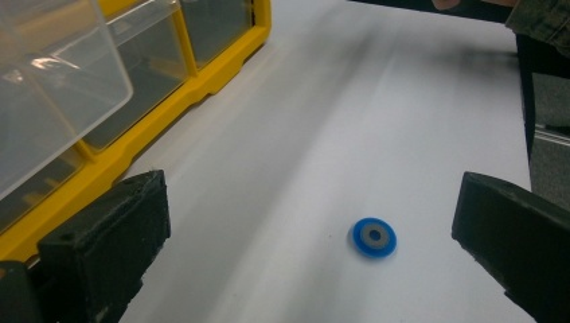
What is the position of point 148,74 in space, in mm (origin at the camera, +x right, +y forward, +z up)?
(-112, 238, 71)

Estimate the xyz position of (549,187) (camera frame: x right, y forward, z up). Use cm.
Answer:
(90.3, 99.0, -8.9)

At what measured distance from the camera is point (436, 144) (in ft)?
0.853

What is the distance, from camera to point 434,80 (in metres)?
0.321

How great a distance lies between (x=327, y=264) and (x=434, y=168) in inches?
4.94

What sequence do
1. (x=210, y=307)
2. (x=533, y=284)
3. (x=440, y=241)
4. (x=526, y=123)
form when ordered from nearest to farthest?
(x=533, y=284) → (x=210, y=307) → (x=440, y=241) → (x=526, y=123)

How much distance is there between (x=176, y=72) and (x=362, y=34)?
250mm

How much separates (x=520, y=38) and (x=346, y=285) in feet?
1.274

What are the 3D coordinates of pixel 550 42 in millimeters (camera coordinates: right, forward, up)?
(248, 271, 111)

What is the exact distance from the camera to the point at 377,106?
293 millimetres

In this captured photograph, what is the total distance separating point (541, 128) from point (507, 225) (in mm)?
1478

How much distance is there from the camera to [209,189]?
9.12 inches

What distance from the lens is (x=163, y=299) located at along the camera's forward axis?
17.9cm

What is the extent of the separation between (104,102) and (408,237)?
196mm

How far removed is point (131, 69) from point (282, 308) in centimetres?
20.3

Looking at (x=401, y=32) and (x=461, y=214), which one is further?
(x=401, y=32)

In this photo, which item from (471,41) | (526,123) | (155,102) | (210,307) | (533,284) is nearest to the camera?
(533,284)

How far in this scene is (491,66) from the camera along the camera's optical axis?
13.18 inches

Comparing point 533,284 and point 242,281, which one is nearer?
point 533,284

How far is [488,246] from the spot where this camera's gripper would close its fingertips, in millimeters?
60

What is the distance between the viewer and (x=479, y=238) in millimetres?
80

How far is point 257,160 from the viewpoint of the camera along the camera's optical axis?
9.83 inches

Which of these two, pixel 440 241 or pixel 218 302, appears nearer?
pixel 218 302

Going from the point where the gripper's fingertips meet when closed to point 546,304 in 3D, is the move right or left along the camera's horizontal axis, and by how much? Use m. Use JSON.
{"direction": "right", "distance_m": 0.049}

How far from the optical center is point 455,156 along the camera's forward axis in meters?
0.251

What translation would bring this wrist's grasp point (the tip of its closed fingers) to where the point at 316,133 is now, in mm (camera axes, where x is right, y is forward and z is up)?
(19, 157, 33)

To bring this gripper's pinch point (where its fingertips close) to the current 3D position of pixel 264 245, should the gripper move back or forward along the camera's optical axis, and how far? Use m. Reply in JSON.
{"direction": "forward", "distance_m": 0.088}
